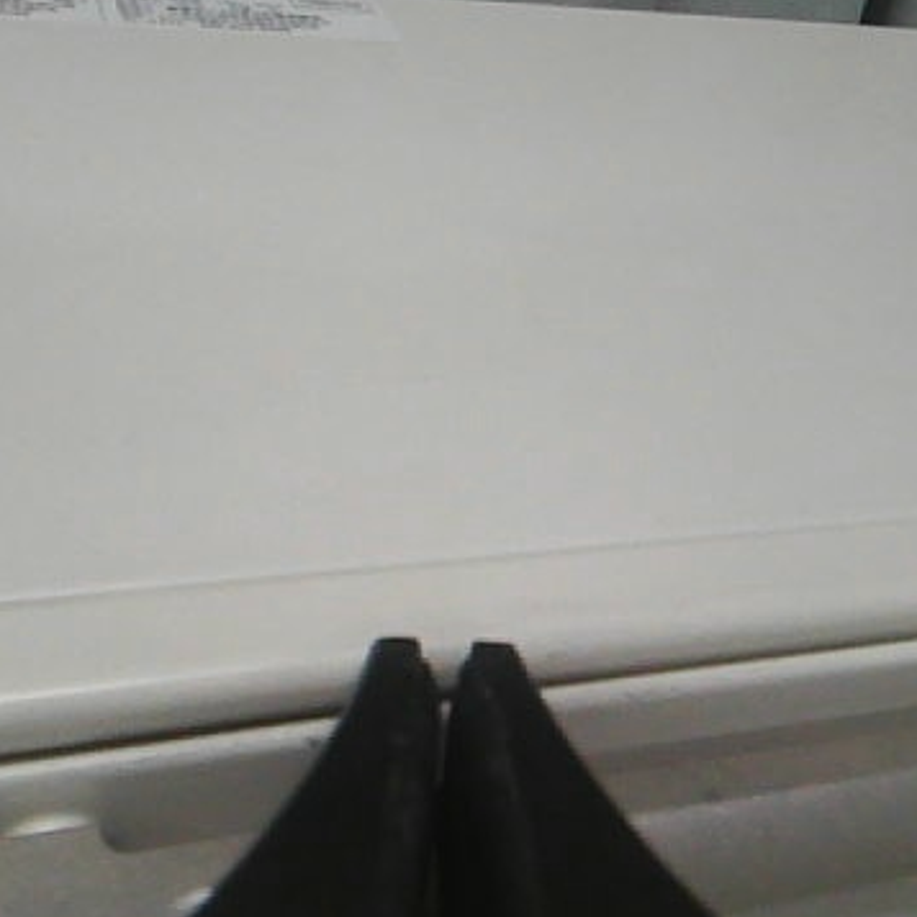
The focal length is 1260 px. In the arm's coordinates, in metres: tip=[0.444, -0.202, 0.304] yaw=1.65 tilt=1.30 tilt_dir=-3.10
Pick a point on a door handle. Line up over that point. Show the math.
Door handle: at (859, 802)
Going straight down, the gripper lands at: (438, 750)
Gap right in the picture ≈ 0.049 m
Gap up in the picture ≈ 0.009 m, after correcting for the viewing angle (in raw pixels, the point is below the landing spot)
Picture right, in the arm's axes = (cos(yaw), sin(yaw)) = (cos(1.65), sin(1.65)) = (-0.079, 0.997)
Picture up, in the arm's axes = (-sin(yaw), cos(yaw)) = (-0.997, -0.079)
Move = gap right × picture right + gap up × picture up = 0.049 × (-0.079, 0.997) + 0.009 × (-0.997, -0.079) = (-0.013, 0.048) m
Goal = tip + move = (0.444, -0.202) + (-0.013, 0.048) = (0.431, -0.154) m
Distance to move = √((-0.013)² + 0.048²) = 0.050 m
Already lined up (within 0.02 m)? 0.050 ≥ 0.02, so no
